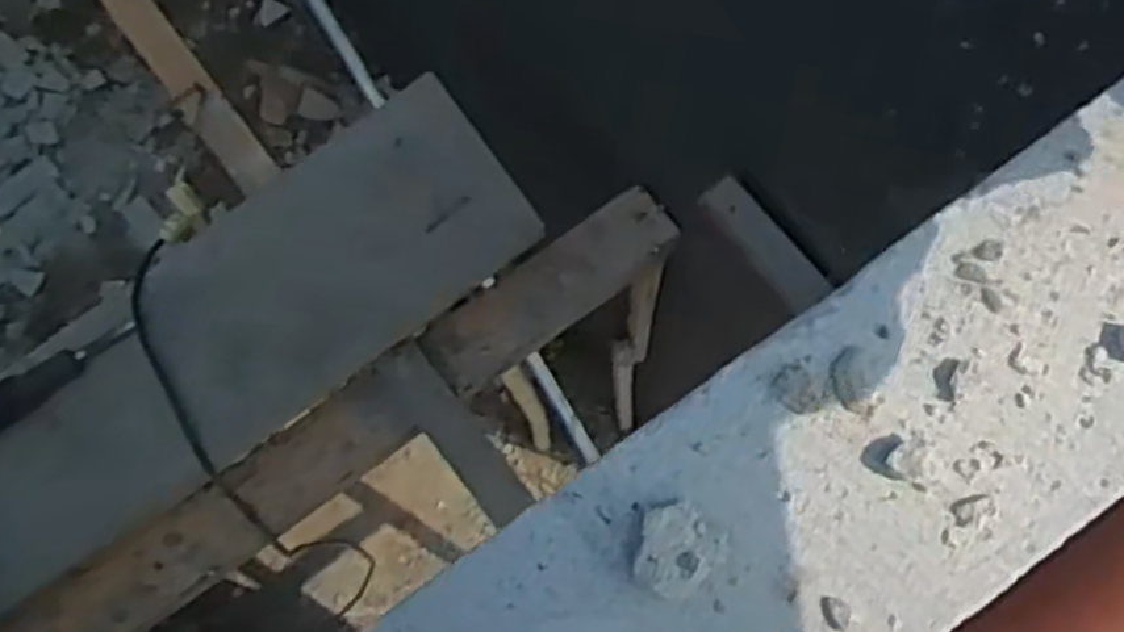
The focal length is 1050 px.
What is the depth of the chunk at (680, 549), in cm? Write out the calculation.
Endpoints: (675, 499), (675, 599)
Physical span ≈ 2.9 cm
Span in pixels = 599 - 499 = 100 px
Depth = focal length * physical span / span in pixels = 1050 * 2.9 / 100 = 30.4 cm
